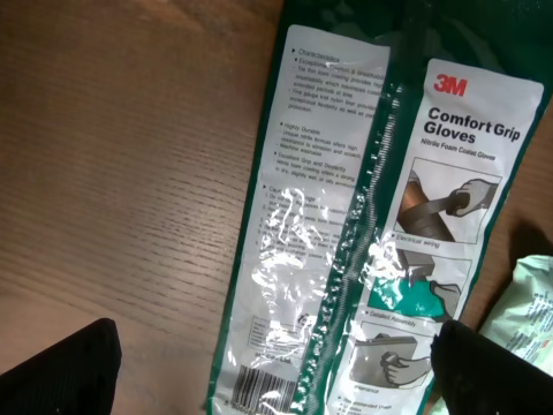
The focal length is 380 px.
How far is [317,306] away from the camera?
0.688 ft

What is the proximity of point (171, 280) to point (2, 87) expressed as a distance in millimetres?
141

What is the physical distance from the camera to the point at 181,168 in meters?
0.21

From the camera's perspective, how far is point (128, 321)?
0.24 metres

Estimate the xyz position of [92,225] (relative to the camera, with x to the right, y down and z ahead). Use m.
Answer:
(-0.109, 0.011, 0.219)

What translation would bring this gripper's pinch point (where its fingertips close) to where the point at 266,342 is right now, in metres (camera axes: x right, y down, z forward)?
(-0.004, 0.046, 0.125)

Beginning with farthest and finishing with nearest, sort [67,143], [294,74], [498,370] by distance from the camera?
[67,143] → [294,74] → [498,370]

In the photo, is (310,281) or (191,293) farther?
(191,293)

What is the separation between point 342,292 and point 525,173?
0.388ft

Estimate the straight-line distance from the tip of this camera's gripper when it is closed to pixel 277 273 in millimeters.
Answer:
113

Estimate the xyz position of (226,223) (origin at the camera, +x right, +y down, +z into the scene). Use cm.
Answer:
(-2.9, 0.9, 21.6)

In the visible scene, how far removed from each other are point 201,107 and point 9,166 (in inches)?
4.61

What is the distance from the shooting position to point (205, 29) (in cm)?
18.8

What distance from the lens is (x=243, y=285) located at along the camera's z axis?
0.699 ft

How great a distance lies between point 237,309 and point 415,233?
0.11 metres

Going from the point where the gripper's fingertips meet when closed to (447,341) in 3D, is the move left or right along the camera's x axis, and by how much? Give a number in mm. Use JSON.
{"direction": "right", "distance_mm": 41}

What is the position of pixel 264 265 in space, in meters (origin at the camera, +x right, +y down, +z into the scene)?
(-0.007, 0.032, 0.208)

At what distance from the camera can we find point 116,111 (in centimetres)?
20.0

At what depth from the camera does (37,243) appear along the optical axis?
0.734 ft

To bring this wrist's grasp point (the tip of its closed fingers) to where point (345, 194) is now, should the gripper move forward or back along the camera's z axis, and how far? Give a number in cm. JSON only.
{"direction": "forward", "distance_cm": 9.7}

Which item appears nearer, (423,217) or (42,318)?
(423,217)

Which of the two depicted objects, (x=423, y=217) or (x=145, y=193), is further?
(x=145, y=193)

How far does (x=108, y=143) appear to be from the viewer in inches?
8.08

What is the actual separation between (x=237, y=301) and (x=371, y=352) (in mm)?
82

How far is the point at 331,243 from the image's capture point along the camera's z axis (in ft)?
0.66

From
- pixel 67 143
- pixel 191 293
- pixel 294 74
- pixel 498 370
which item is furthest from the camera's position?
pixel 191 293
